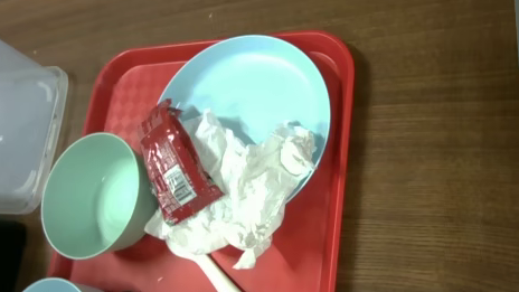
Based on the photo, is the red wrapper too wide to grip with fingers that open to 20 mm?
yes
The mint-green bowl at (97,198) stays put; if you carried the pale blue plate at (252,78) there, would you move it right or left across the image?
left
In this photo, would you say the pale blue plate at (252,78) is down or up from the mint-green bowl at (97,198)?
up
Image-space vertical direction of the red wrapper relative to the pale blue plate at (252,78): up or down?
down
